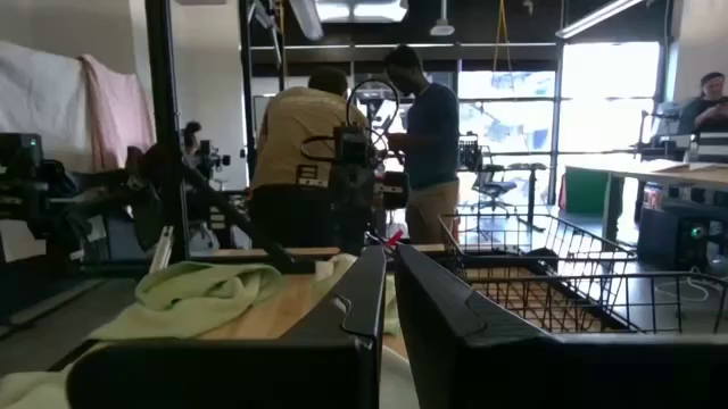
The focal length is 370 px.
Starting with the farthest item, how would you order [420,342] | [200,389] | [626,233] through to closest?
[626,233]
[420,342]
[200,389]

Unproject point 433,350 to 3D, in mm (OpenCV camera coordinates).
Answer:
(14, 29, 73)

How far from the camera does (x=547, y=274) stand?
72.5cm

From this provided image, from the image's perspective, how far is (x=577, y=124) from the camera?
4234 millimetres

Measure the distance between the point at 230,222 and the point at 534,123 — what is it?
4.384 m

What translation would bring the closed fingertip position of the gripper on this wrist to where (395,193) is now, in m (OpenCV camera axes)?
(0.046, -0.036, 0.508)

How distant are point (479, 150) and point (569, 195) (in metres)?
1.137

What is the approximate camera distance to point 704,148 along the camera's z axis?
280.9 centimetres

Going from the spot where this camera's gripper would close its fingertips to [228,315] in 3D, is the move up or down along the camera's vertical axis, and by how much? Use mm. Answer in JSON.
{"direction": "down", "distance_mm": 152}

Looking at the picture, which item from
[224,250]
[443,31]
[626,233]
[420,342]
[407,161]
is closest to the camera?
[420,342]

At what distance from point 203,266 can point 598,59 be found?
4.855m

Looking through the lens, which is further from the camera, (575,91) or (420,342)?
(575,91)

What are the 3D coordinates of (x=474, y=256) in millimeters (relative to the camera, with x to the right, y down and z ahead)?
(245, 113, 800)

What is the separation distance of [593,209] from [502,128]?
1345mm

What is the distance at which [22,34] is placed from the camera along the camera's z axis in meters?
2.461

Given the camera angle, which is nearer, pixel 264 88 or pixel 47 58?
pixel 47 58

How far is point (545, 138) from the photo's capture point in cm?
433.4

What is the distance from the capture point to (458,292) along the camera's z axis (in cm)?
7.5

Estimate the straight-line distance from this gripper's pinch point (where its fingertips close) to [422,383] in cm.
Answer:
3.5

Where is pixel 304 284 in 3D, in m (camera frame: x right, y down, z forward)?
(-0.110, 0.155, 0.712)

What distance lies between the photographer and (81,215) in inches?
31.26

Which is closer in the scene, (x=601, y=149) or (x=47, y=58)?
(x=47, y=58)

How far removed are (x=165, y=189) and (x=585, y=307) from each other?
2.537 feet

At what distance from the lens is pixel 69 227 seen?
77.9cm

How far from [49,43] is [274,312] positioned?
10.405 ft

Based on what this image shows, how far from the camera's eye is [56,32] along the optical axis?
103.09 inches

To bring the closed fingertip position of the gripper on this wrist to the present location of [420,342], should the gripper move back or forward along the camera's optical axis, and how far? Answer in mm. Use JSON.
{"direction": "back", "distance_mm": 27}
